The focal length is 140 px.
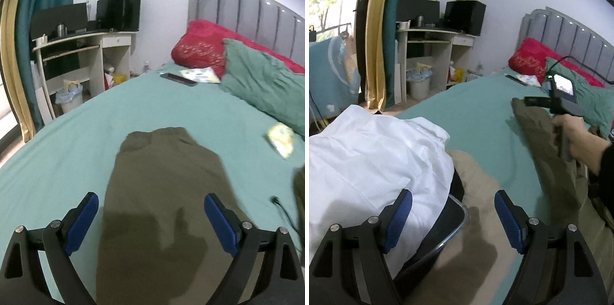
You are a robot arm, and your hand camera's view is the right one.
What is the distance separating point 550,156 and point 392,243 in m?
0.335

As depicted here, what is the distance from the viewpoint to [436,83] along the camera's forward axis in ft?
4.507

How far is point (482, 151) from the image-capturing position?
297 mm

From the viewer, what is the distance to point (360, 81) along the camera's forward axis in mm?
447

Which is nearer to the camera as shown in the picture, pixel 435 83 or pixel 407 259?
pixel 407 259

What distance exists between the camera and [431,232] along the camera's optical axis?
10.6 centimetres

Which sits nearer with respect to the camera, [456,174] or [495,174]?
[456,174]

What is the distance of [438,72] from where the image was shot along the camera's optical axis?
1285mm

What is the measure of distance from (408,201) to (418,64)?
1265 millimetres

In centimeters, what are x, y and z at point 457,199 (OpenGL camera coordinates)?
(-0.4, -4.8, -14.5)

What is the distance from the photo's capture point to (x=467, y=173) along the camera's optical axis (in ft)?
0.571

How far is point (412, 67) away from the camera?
1104 millimetres

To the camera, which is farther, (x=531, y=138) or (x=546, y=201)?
(x=531, y=138)

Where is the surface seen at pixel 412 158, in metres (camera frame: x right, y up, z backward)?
(-0.041, -0.005, -0.119)

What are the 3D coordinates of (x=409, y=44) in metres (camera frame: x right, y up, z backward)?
(-0.461, 1.013, -1.017)

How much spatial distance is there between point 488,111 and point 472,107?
0.049m

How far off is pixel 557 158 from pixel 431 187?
0.293m

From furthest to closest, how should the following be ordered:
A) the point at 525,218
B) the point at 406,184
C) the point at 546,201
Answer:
the point at 546,201
the point at 406,184
the point at 525,218

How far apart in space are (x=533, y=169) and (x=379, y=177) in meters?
0.294

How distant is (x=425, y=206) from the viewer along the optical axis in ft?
0.355

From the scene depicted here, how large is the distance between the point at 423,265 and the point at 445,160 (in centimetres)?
10.0

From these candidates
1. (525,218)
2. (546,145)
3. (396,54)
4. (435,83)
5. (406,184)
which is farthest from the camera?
(435,83)

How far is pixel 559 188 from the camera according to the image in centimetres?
23.4
